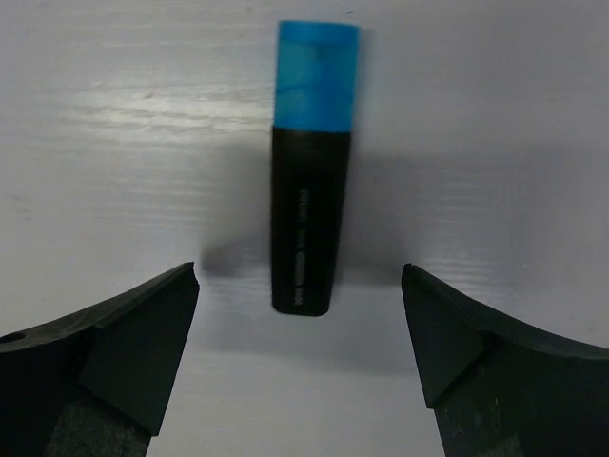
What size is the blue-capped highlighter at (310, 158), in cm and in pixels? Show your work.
True size ≈ 10.4 cm
Opposite edges: (300, 315), (319, 23)
Apparent size = √((319 - 300)² + (315 - 23)²) = 293 px
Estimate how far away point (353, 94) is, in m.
0.123
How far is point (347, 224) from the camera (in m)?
0.147
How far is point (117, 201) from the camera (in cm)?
14.8
